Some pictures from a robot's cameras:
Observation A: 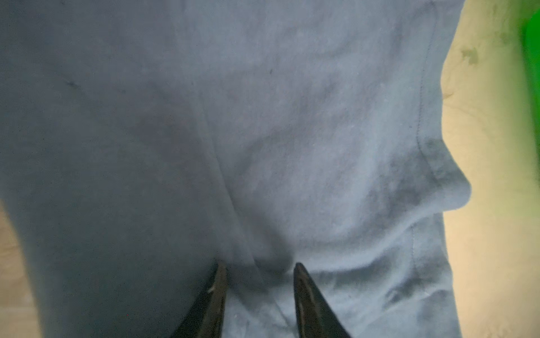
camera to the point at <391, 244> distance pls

About 4.4 inches

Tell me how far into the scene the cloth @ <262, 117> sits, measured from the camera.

About 3.8 inches

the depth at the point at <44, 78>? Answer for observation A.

About 3.2 inches

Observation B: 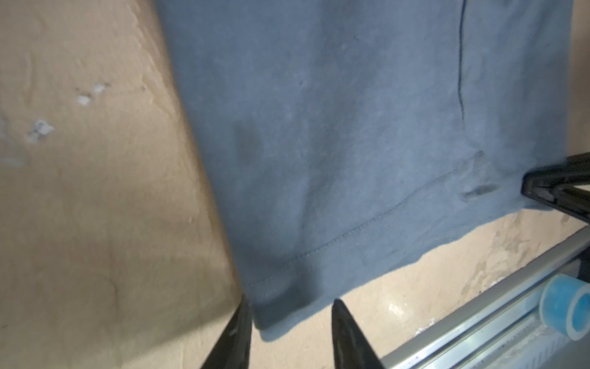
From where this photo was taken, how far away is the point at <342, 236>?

About 4.3 inches

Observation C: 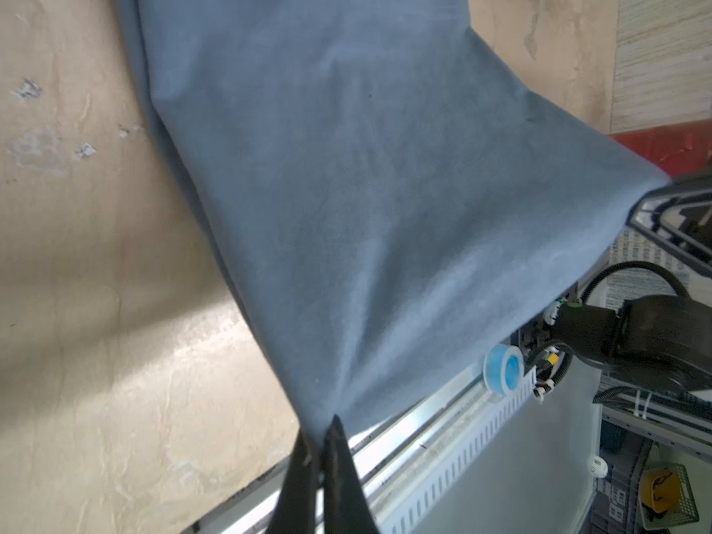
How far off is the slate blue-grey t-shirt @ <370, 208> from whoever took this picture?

About 4.8 inches

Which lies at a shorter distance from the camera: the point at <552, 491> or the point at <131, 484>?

The point at <131, 484>

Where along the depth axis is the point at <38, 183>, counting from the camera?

About 3.7 inches

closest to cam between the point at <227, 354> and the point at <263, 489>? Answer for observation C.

The point at <227, 354>

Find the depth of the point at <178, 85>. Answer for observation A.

About 3.7 inches

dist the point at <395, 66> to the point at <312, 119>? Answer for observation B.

About 1.6 inches

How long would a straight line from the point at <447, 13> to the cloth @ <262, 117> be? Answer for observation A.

About 6.6 inches

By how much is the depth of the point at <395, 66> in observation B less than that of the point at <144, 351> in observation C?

1.3 inches

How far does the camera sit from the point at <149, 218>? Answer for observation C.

About 4.7 inches

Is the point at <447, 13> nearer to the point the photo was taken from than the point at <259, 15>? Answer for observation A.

No

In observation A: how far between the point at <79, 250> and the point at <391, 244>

About 6.3 inches

